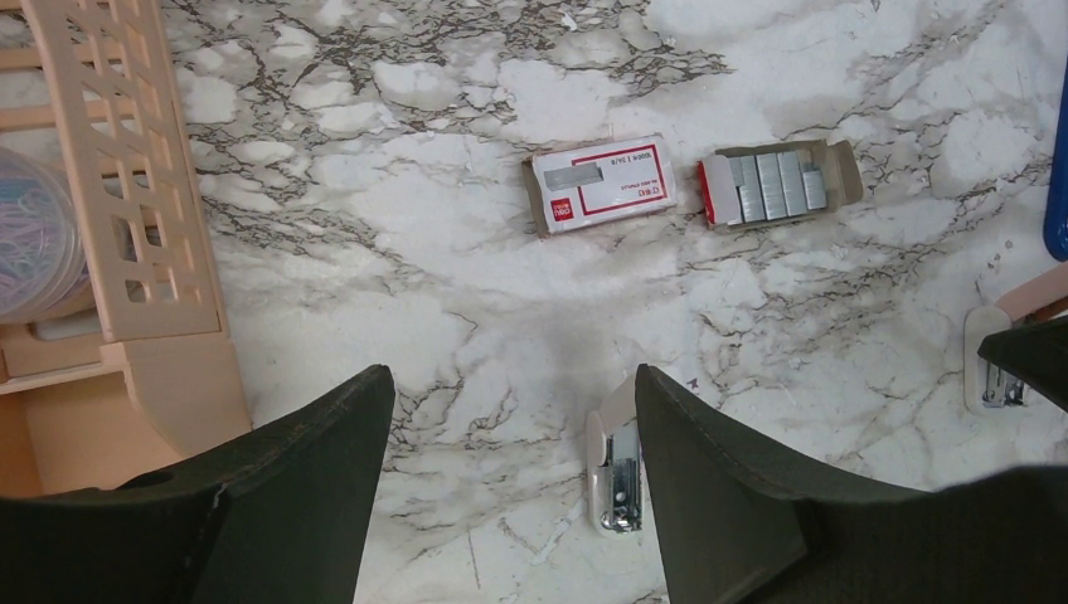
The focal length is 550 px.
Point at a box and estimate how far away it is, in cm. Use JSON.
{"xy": [598, 183], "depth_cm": 25.9}
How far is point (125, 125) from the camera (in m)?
0.203
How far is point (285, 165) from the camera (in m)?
0.245
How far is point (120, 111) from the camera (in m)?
0.190
